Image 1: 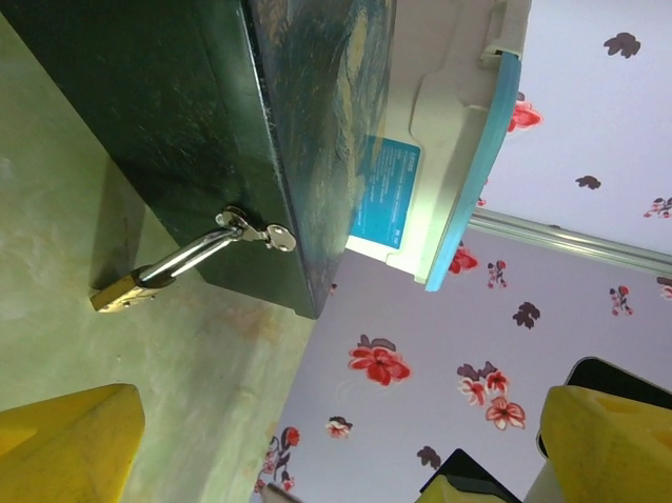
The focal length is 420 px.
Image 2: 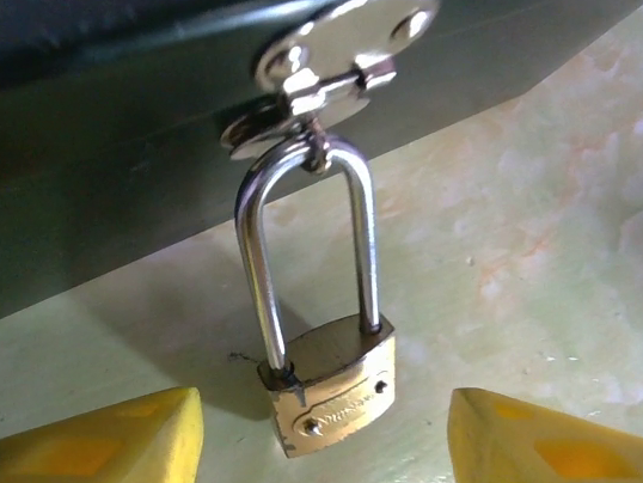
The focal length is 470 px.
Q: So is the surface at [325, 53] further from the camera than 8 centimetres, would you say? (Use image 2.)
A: no
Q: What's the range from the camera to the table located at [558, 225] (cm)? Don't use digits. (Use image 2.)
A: fifteen centimetres
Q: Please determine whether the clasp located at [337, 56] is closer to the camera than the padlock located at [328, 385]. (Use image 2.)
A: yes
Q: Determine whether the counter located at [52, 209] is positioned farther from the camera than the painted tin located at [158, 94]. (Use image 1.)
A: yes
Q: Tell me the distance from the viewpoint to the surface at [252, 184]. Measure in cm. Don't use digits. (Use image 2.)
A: seven centimetres
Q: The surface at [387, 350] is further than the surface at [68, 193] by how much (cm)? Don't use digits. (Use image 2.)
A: four centimetres
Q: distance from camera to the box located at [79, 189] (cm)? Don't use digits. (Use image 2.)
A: six centimetres
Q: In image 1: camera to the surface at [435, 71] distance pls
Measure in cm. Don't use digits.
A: thirty-seven centimetres
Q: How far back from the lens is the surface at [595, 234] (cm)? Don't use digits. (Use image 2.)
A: sixteen centimetres
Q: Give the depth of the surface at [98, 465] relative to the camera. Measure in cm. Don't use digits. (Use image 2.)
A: seven centimetres
